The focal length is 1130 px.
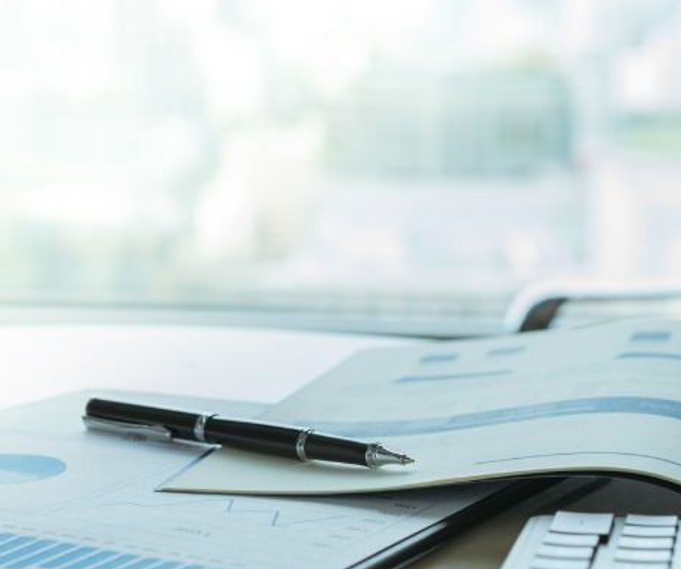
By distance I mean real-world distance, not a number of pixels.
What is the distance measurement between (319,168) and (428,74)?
57.3 inches

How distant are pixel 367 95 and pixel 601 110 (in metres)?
2.10

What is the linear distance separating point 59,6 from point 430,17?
2901 mm

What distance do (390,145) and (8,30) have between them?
3.72 meters

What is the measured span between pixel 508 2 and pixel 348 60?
5.96ft

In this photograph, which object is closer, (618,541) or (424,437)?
(618,541)

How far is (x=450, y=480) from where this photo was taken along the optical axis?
16.2 inches

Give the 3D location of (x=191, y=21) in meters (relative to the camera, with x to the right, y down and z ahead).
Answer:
(-1.20, -2.12, 9.21)

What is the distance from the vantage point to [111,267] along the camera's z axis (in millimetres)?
9920

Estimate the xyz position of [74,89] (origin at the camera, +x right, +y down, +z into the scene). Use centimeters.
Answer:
(-200, -146, 860)

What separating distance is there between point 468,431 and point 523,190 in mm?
9369

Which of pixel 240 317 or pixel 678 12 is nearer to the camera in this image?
pixel 240 317

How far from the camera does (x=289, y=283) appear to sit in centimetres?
957

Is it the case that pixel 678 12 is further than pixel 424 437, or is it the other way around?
pixel 678 12

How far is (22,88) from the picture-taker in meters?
8.08

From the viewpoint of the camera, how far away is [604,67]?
8651mm

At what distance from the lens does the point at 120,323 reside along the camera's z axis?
0.93 m

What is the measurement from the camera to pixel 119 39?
8.36m

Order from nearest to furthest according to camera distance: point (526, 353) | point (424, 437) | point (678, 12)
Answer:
1. point (424, 437)
2. point (526, 353)
3. point (678, 12)

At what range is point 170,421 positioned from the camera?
52 cm

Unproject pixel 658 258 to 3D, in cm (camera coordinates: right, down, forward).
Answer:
(209, -17, 741)

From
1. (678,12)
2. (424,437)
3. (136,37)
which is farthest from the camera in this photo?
(136,37)

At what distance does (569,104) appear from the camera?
9.21m
